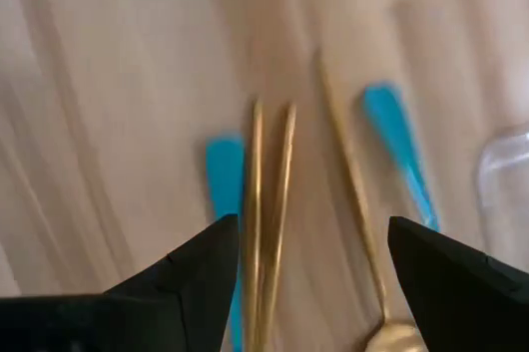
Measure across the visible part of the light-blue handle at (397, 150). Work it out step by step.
Real size ≈ 7.5 cm
Edges: (376, 85), (417, 209)
Size in the image = √((417 − 376)² + (209 − 85)²) = 131 px
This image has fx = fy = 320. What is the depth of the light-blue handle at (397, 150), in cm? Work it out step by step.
Depth = focal length × real size ÷ size in the image = 320 × 7.5 ÷ 131 = 18.3 cm
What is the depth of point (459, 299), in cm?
7.0
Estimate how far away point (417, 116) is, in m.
0.185
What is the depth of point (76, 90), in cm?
15.5
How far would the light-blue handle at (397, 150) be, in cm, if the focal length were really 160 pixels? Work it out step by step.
Depth = focal length × real size ÷ size in the image = 160 × 7.5 ÷ 131 = 9.2 cm
